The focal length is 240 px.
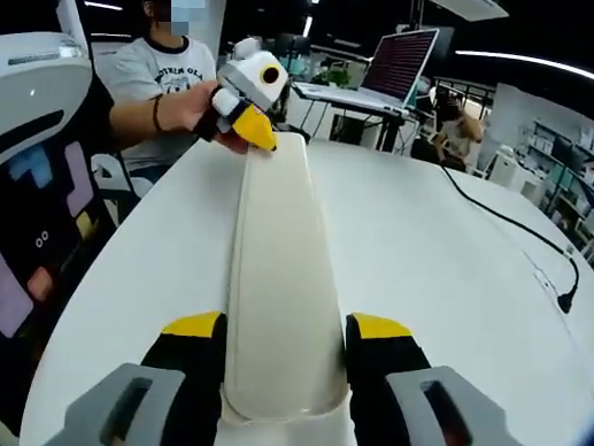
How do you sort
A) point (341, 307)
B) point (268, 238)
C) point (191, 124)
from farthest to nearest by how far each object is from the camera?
point (191, 124), point (341, 307), point (268, 238)

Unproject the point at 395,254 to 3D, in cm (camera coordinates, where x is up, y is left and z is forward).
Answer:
(-3.4, -10.2, 23.6)

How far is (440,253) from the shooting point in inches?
9.88

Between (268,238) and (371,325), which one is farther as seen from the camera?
(268,238)

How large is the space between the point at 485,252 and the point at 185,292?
368mm

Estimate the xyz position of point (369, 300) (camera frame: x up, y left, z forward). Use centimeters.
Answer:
(-6.3, -5.8, 18.2)

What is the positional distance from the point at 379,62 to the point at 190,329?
2.738 feet

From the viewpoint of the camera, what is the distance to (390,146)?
707 millimetres

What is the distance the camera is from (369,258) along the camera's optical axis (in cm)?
22.5

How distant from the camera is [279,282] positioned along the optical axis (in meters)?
0.128

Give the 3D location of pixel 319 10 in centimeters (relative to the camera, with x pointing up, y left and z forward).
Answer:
(399.9, -49.2, 328.2)

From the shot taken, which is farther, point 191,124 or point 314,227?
point 191,124

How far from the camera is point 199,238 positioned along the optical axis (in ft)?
0.667

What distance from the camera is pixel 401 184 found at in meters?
0.407

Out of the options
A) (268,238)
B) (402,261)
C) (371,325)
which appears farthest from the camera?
(402,261)

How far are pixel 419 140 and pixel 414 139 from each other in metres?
0.089

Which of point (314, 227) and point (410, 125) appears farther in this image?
point (410, 125)

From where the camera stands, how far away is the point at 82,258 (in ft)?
0.520

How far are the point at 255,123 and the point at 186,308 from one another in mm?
177

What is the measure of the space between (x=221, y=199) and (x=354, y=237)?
0.151 meters

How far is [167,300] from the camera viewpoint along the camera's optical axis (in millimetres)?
145

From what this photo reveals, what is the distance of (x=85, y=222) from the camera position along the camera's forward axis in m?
0.170

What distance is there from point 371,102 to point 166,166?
58.2cm
